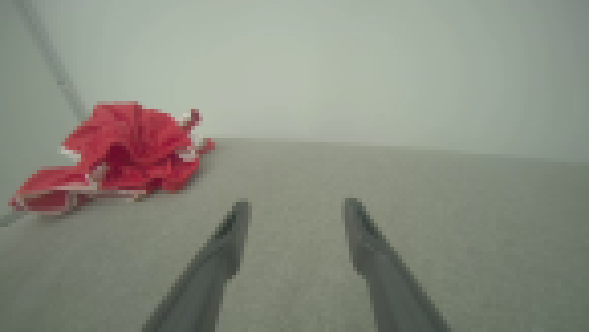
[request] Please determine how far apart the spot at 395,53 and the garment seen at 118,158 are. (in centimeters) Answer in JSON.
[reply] {"value_cm": 53.3}
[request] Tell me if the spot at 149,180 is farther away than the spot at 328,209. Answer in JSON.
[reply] {"value": true}
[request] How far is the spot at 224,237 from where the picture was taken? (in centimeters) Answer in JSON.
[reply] {"value_cm": 8.4}
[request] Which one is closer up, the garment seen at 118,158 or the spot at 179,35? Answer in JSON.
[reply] {"value": "garment seen at 118,158"}
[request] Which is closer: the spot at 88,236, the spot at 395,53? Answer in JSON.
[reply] {"value": "spot at 88,236"}
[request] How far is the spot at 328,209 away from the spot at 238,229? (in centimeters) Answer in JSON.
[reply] {"value_cm": 18.3}
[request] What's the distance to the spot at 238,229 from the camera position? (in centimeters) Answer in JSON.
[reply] {"value_cm": 8.7}
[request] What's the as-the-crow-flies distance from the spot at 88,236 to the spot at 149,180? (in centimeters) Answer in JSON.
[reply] {"value_cm": 9.7}
